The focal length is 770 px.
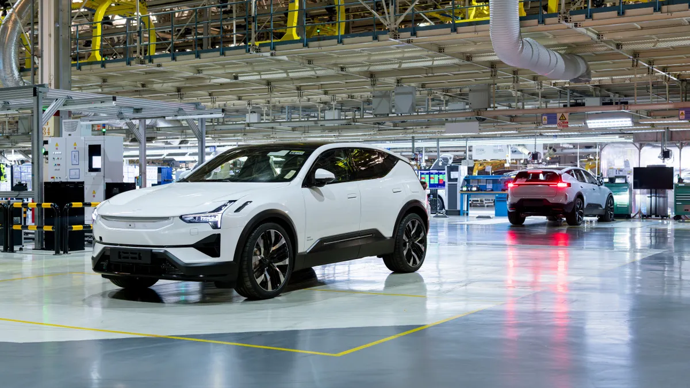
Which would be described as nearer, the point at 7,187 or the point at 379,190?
the point at 379,190

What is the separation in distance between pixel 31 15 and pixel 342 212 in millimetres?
10493

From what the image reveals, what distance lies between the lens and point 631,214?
1046 inches

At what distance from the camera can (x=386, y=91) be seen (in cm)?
2200

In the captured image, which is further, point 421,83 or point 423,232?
point 421,83

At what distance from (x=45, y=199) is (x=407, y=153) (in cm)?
3446

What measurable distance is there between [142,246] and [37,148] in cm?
658

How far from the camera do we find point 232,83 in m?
22.9

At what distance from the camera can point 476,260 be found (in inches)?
452

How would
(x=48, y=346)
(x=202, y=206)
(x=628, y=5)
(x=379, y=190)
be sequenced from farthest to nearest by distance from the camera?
(x=628, y=5), (x=379, y=190), (x=202, y=206), (x=48, y=346)

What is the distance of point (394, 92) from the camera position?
21719 millimetres

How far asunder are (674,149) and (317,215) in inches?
1082

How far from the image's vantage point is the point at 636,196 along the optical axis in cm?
2838

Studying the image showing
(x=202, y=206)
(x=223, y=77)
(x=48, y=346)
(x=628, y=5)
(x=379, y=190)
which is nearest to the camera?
(x=48, y=346)

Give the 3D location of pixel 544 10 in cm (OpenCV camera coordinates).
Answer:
(592, -545, 2277)

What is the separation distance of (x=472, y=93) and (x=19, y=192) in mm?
12418

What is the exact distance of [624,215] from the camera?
26.0 m

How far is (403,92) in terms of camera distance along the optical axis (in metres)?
21.1

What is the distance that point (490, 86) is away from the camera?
2248 centimetres

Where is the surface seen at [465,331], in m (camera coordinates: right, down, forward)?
(0.89, 1.02, 5.71)

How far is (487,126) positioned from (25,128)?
59.0 ft

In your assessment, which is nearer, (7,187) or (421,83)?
(421,83)

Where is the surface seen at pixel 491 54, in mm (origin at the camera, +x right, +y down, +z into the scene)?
(3343, -3167, 17500)
